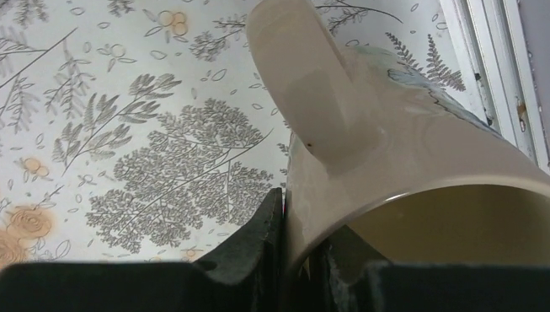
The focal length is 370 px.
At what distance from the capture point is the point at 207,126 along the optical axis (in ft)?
0.830

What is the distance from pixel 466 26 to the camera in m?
0.238

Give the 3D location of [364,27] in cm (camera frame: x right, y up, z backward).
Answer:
(5.6, 8.1, -22.5)

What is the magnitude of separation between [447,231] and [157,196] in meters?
0.206

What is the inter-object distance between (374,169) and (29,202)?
27.6 centimetres

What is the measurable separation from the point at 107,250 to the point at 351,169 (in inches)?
10.37

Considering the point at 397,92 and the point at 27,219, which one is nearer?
the point at 397,92

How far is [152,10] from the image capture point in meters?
0.218

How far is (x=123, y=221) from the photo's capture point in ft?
0.942

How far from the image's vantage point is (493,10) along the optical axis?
23.5cm

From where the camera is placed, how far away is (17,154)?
258 millimetres

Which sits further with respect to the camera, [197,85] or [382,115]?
[197,85]

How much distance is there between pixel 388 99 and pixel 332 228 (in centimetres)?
5.2

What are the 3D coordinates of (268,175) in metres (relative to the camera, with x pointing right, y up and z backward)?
(-0.004, -0.015, -0.273)

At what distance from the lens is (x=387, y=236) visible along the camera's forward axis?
15.5cm

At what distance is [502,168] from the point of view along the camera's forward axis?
85 mm

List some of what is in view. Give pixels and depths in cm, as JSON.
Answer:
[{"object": "table", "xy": [108, 98], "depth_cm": 24.2}, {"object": "cream mug", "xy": [409, 138], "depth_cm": 9.9}]

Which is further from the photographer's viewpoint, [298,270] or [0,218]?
[0,218]
